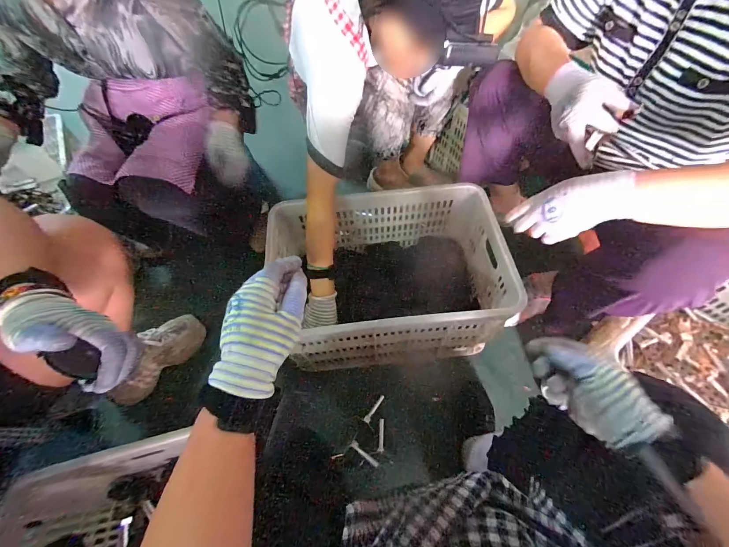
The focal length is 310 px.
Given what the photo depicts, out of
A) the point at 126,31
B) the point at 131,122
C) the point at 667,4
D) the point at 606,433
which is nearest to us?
the point at 606,433

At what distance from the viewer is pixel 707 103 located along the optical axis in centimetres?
52.8

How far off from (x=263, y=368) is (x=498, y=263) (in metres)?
0.578

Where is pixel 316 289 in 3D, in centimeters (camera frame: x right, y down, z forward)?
(-11.8, 3.9, 75.8)

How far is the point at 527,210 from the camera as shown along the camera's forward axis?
542 mm

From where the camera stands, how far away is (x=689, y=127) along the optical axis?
56.3 cm

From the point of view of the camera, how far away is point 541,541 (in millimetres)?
360

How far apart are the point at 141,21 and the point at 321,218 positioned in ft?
1.852

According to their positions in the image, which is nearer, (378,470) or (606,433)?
(606,433)

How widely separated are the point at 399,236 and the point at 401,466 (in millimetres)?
596

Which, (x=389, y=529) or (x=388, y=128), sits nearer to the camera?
(x=389, y=529)

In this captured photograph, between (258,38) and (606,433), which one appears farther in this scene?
(258,38)

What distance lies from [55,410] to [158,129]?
2.174 ft

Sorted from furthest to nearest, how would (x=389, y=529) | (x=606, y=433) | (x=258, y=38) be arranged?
(x=258, y=38) → (x=389, y=529) → (x=606, y=433)

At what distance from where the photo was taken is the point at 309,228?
737 mm

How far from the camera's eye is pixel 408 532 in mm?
366

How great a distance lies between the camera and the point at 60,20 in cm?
63.1

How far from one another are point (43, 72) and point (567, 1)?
1.266m

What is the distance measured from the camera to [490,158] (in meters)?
0.833

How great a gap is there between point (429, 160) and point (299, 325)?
109.9 cm

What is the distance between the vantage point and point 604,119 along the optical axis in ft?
1.753

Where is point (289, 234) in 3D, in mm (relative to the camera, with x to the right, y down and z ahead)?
(-193, -100, 800)

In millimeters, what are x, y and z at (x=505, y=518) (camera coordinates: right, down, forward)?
(168, 292, 371)
